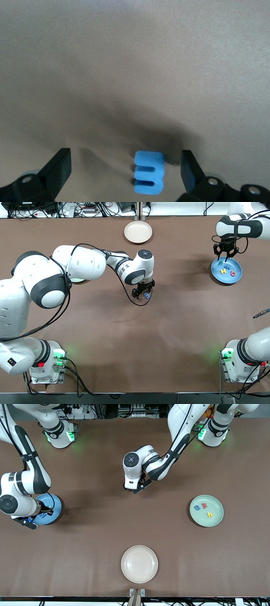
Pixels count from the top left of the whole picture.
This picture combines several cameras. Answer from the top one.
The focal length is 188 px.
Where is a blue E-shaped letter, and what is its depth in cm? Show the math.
Pixel: (148, 173)
Edge pixels: (134, 172), (164, 173)
Size in the image = √((164 - 134)² + (173 - 172)²) = 30 px
Physical size ≈ 2.3 cm
Distance = focal length · physical size / size in the image = 188 · 2.3 / 30 = 14.4 cm
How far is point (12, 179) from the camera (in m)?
0.174
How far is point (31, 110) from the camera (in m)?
0.154
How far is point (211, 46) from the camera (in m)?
0.127
